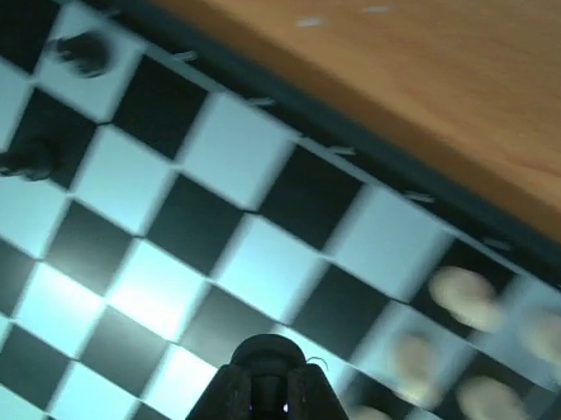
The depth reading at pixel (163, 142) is 18.2 centimeters.
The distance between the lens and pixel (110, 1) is 17.5 centimeters.
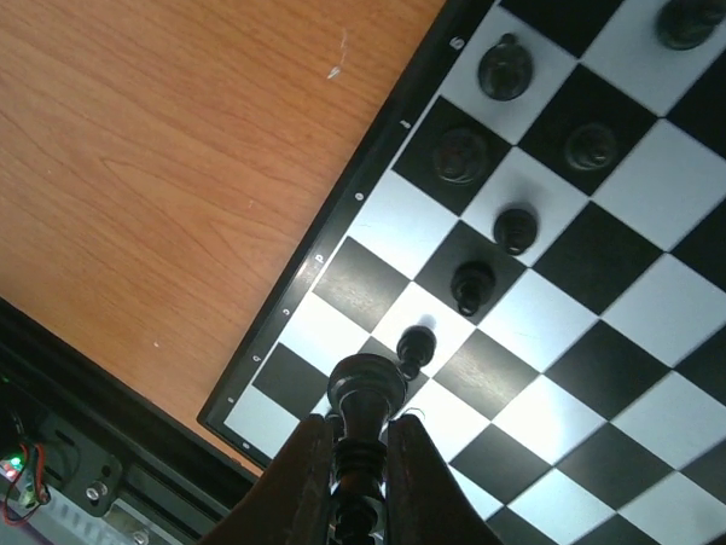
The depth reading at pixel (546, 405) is 19.0 centimeters.
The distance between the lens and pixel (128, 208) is 23.6 centimeters.
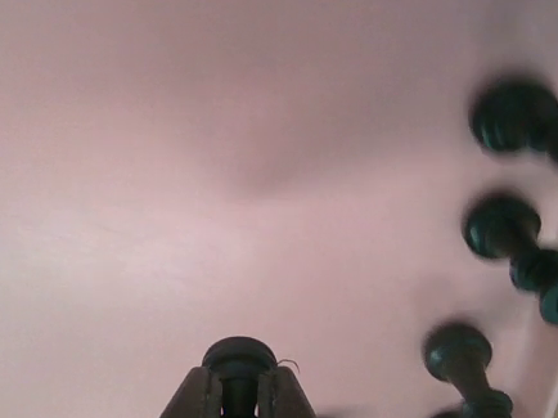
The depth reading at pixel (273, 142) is 13.0 centimeters.
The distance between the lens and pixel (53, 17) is 11.5 centimeters.
